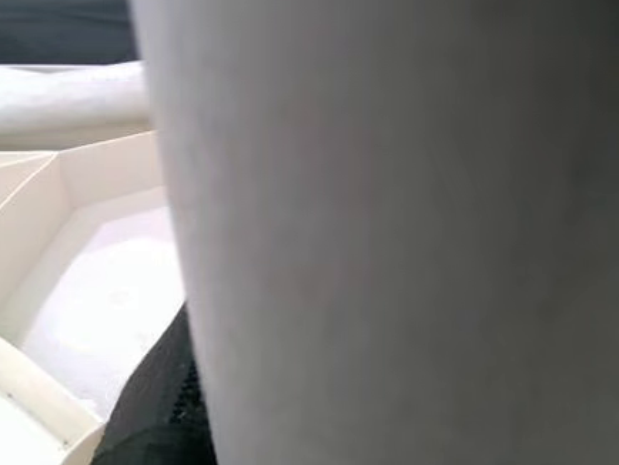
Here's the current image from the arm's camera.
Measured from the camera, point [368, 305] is 53 millimetres away.
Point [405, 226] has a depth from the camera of 49 millimetres.
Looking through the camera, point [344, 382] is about 58 millimetres away.
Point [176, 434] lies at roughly 65 millimetres from the camera.
